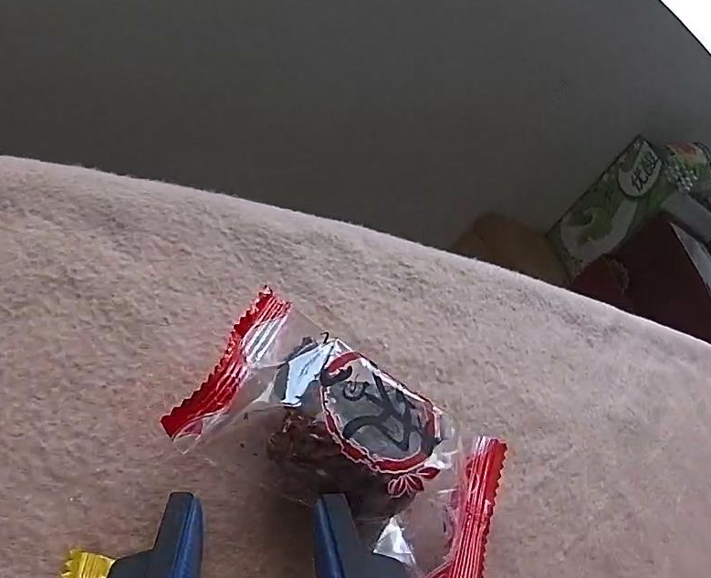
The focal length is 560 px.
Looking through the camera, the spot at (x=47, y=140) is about 583 mm away.
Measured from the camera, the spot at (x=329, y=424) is 120 mm away.
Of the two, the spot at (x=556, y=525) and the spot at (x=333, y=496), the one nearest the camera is the spot at (x=333, y=496).
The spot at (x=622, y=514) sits 198 mm from the camera.
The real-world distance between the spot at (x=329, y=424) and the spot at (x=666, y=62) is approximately 817 mm.
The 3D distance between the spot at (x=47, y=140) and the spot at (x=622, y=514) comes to 667 mm.
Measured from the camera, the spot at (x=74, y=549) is 97 mm away.
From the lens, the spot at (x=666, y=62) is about 681 mm away.
